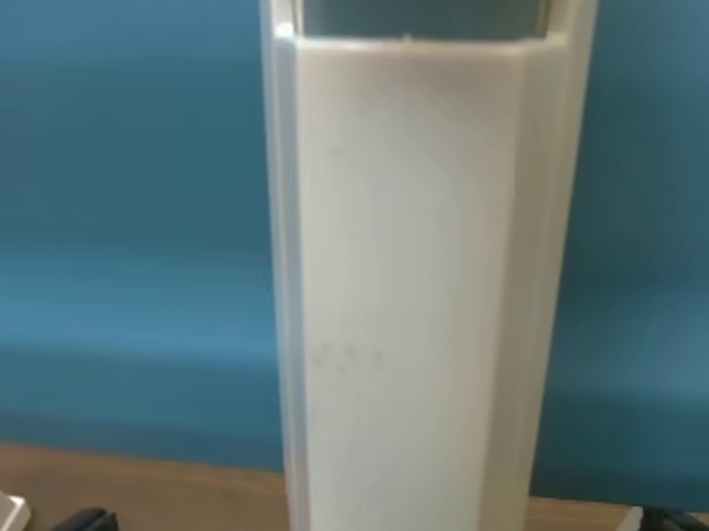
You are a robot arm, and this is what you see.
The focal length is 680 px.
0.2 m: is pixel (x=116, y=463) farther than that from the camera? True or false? True
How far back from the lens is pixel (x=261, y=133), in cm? It's about 8.2 cm away.
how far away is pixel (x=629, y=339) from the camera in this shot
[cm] Roughly 8.3 cm from the viewpoint.
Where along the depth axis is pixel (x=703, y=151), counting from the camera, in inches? It's roughly 2.9 in from the lens.
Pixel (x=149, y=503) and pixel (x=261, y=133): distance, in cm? Around 30.9 cm, point to point.
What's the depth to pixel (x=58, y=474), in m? Around 0.360 m.
